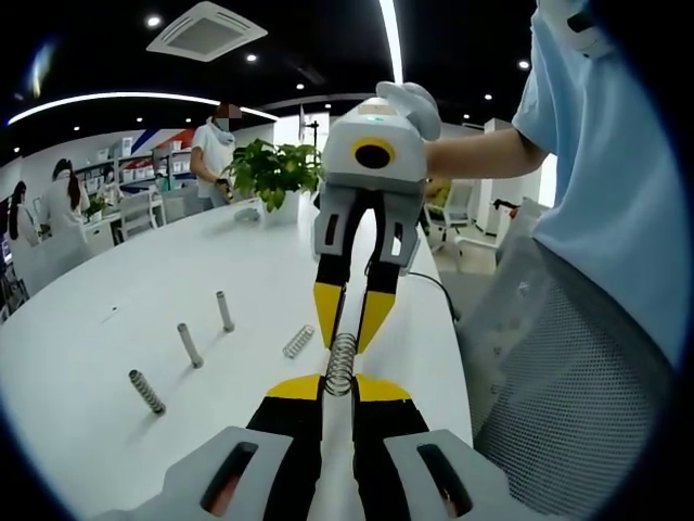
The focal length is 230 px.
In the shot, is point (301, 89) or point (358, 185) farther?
point (301, 89)

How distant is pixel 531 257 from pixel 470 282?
90.0 centimetres

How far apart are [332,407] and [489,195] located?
4715 mm

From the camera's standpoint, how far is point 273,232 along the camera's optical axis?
735mm

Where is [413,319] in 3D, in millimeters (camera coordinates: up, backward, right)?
(-74, -328, 107)

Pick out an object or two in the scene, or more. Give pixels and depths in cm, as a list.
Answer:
- loose spring (297, 341): 26.8 cm

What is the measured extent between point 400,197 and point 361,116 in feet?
0.24

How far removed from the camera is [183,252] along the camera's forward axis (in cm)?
55.7

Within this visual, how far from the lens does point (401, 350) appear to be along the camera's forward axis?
270 millimetres

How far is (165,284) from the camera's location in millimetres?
383

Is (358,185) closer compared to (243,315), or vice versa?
(358,185)

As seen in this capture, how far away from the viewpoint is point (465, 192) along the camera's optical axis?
2387mm

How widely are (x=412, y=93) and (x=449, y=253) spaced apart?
308.7cm

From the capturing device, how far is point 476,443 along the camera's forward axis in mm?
164

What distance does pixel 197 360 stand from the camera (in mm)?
215

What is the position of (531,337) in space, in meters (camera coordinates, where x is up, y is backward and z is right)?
(-0.074, -0.182, 0.210)

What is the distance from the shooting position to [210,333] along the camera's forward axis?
0.897 feet

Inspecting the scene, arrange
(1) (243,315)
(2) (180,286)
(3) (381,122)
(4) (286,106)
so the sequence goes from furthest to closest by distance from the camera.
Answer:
(4) (286,106) > (2) (180,286) > (1) (243,315) > (3) (381,122)
